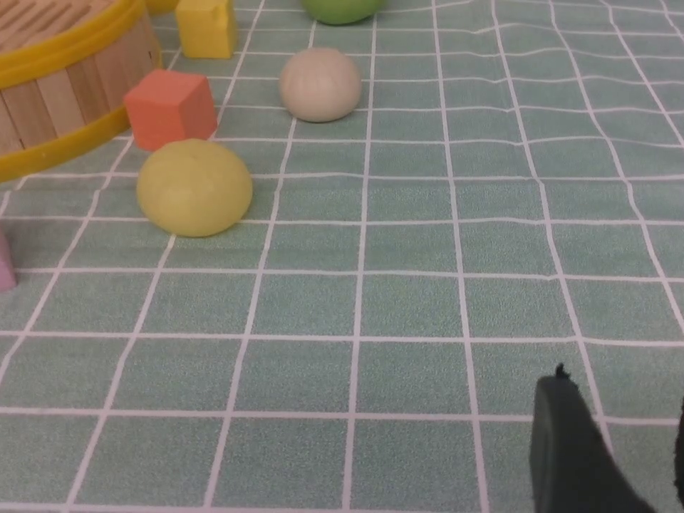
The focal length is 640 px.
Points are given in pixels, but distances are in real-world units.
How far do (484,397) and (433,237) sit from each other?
0.317ft

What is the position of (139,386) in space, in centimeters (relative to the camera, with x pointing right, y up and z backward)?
(-8.2, -5.3, -26.8)

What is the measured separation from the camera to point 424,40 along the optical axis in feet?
1.601

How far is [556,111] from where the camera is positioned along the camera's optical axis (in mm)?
401

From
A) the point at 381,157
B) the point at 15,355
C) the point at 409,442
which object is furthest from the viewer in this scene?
the point at 381,157

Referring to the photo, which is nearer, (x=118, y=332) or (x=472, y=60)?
(x=118, y=332)

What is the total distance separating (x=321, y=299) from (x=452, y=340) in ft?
0.205

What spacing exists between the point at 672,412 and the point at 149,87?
0.318 m

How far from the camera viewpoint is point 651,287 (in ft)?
0.934

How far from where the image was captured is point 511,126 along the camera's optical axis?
39.1cm

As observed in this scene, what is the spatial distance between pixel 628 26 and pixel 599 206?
0.738 ft

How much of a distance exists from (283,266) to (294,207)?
0.046 metres

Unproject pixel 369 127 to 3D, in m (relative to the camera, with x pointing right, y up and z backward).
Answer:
(0.017, 0.079, -0.397)

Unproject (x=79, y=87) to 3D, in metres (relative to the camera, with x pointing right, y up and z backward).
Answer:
(-0.149, 0.096, -0.379)

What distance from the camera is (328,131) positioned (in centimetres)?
40.0

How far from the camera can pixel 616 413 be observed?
23.8 cm

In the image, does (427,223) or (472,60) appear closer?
(427,223)

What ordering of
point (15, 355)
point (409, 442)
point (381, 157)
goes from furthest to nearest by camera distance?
point (381, 157), point (15, 355), point (409, 442)

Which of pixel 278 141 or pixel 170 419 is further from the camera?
pixel 278 141

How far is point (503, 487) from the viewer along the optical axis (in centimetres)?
22.1

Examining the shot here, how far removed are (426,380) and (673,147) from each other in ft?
0.724

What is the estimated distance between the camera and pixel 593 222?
320 mm

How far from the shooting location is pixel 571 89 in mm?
420
